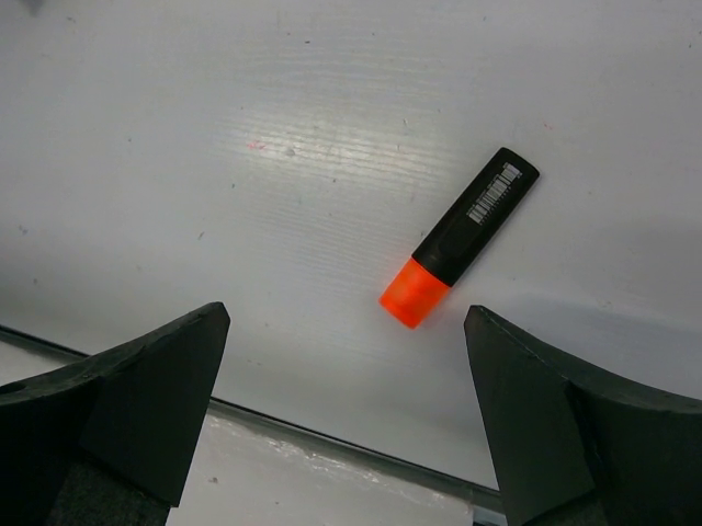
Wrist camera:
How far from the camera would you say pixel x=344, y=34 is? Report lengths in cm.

About 24.0 cm.

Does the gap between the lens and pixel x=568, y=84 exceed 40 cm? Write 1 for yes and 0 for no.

0

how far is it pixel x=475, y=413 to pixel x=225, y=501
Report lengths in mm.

About 186 mm.

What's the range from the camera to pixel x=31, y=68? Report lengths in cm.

About 30.9 cm.

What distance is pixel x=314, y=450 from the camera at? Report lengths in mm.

About 273 mm.

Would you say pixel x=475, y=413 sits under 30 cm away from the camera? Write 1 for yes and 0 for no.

1

